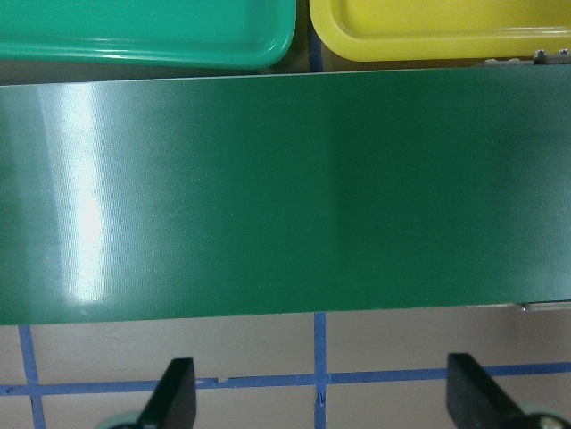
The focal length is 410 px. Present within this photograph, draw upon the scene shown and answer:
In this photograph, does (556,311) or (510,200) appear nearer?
(510,200)

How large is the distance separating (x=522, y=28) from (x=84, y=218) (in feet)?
1.103

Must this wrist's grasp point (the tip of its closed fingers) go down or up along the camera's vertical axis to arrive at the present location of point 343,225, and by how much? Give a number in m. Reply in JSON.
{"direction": "up", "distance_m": 0.051}

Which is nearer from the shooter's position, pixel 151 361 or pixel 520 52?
pixel 520 52

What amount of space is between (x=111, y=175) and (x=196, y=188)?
0.173ft

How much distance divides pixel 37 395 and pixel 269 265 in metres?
0.255

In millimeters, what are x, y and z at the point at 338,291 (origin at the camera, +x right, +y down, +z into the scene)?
(33, 50, 269)

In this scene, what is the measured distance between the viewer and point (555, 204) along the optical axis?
0.862 ft

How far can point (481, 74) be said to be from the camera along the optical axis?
0.248 metres

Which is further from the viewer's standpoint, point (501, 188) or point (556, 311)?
point (556, 311)

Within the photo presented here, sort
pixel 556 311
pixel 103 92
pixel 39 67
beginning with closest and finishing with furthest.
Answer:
pixel 103 92 → pixel 39 67 → pixel 556 311

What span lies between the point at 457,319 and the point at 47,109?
1.118ft

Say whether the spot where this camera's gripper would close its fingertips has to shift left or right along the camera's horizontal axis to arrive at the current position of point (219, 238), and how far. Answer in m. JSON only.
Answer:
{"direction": "left", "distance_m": 0.055}

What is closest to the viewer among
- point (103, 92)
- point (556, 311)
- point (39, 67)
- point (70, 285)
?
point (103, 92)

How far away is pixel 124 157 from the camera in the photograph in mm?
253

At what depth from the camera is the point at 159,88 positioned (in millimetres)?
246

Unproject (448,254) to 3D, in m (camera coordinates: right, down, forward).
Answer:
(0.103, 0.025, 0.267)

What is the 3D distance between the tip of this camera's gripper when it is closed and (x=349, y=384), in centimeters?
22.3

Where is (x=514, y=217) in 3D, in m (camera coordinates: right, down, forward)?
(0.144, 0.002, 0.263)

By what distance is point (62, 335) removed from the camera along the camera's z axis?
1.136ft

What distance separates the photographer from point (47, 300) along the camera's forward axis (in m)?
0.267

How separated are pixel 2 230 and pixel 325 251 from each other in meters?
0.204

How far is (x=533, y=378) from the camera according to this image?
363 millimetres

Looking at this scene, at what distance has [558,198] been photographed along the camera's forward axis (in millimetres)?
262

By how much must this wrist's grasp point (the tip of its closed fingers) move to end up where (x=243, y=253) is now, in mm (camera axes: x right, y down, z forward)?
(-40, -33, 105)

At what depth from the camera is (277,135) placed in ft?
0.827

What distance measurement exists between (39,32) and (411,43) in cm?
26.5
